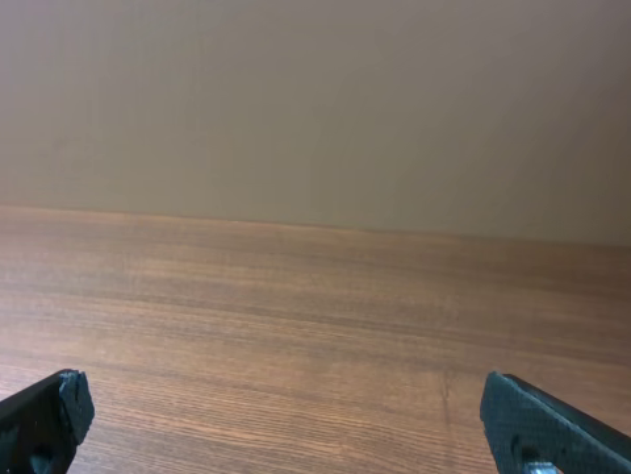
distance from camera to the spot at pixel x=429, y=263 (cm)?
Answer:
54.4 centimetres, roughly.
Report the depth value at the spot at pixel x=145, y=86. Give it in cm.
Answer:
I'd say 56.7 centimetres.
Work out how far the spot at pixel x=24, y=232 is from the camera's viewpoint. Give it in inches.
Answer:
23.3 inches from the camera.
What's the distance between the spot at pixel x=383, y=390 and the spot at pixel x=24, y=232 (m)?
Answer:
About 0.553 metres, straight-line.
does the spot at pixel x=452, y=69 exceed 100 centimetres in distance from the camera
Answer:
No.
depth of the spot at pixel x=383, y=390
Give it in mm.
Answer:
351 millimetres, roughly.
